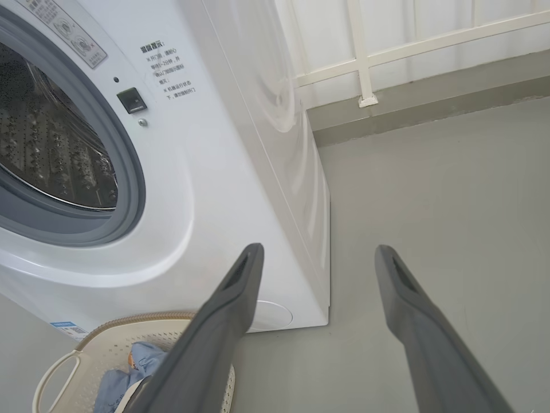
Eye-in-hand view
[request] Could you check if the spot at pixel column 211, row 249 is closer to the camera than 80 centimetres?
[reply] Yep.
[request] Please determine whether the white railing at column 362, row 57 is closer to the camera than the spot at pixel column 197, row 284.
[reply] Nope.
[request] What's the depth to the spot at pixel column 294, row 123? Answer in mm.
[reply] Maybe 510 millimetres.
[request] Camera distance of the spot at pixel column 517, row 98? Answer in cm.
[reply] It's about 81.6 centimetres away.
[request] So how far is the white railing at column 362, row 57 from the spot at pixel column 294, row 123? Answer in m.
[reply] I'd say 0.603 metres.
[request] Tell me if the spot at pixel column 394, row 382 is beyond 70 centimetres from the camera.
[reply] Nope.
